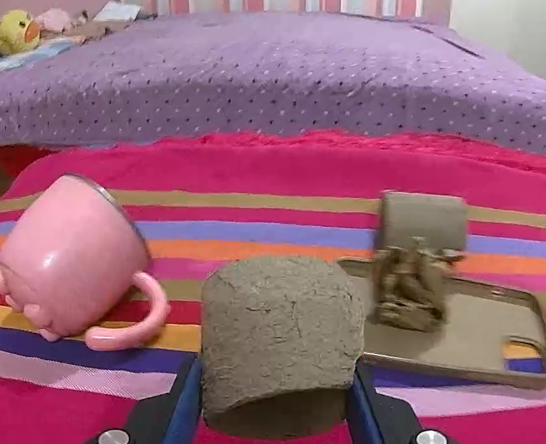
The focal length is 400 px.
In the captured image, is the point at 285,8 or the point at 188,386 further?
the point at 285,8

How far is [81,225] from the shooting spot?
0.187 meters

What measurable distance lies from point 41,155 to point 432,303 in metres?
1.121

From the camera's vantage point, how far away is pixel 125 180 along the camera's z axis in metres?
0.324

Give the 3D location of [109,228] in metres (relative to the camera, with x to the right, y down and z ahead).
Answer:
(-0.084, 0.002, 0.194)

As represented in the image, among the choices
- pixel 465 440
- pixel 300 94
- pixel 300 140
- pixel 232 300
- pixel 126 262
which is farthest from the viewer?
pixel 300 94

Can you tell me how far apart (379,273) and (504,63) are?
1323 millimetres

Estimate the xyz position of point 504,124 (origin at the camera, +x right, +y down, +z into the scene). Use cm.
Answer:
(56.4, -25.3, 85.0)

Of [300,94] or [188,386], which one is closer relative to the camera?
[188,386]

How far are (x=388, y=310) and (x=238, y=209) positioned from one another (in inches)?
5.48

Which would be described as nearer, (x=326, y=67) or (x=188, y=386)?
(x=188, y=386)

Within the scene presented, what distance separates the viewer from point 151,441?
0.072 m

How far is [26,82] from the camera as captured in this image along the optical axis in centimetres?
96.6

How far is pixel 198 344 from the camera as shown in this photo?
0.204 meters

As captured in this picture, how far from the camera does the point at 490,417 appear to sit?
162mm

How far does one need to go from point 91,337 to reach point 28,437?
0.064 metres

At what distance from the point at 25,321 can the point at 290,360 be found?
191mm

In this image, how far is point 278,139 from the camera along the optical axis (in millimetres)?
371

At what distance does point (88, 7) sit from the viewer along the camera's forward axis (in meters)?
2.129

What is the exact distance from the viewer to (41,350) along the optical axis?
0.193 meters

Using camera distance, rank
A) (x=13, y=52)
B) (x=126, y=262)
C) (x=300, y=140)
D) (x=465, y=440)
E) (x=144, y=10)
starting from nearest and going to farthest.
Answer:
(x=465, y=440) → (x=126, y=262) → (x=300, y=140) → (x=13, y=52) → (x=144, y=10)

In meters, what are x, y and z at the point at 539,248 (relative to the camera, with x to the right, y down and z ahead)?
(0.211, 0.015, 0.266)

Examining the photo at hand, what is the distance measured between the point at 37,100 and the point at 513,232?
1109 millimetres
